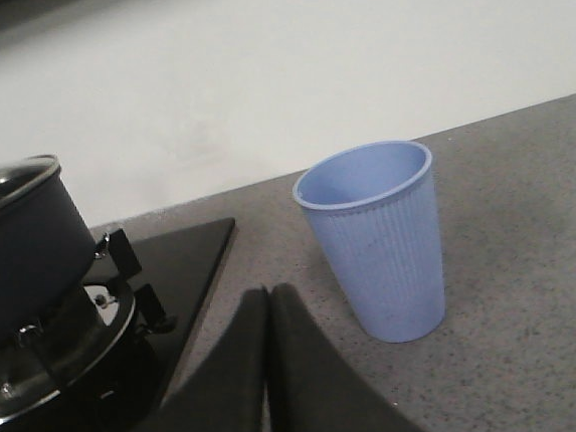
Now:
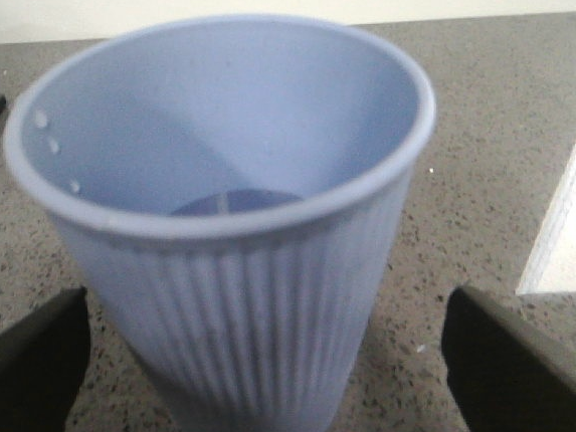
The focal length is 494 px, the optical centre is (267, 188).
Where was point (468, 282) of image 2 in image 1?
[517, 256]
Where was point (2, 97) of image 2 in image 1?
[233, 218]
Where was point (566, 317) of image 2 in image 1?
[574, 262]
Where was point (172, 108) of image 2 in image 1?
[339, 186]
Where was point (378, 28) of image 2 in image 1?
[457, 129]
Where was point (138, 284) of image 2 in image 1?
[344, 229]
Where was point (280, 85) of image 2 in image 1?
[382, 168]
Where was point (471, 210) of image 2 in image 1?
[521, 221]
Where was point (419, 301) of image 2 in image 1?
[488, 269]
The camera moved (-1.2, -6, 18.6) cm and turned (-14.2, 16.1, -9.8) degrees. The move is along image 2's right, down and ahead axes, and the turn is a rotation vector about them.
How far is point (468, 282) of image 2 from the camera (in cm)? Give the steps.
Same point in image 1: (517, 256)
Lens distortion: small
Corrected for the turn = (517, 256) rotated by (14.2, -16.1, 9.8) degrees = (356, 158)
Shift in y = 158 - 282 = -124 px
Pixels from centre = 158 - 188 = -30 px
Depth = (focal length × move down - pixels from centre × move ahead) / shift = (494 × (-6) - (-30) × 18.6) / (-124) = (-2964 - (-558)) / (-124) = -2406 / (-124) = 19.4 cm
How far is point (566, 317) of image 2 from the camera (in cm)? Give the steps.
Same point in image 1: (574, 262)
Lens distortion: small
Corrected for the turn = (574, 262) rotated by (14.2, -16.1, 9.8) degrees = (399, 171)
Shift in x = 399 - 566 = -167 px
Pixels from centre = 399 - 267 = 132 px
Depth = (focal length × move right - pixels from centre × move ahead) / shift = (494 × (-1.2) - 132 × 18.6) / (-167) = (-592.8 - 2455.2) / (-167) = -3048 / (-167) = 18.3 cm
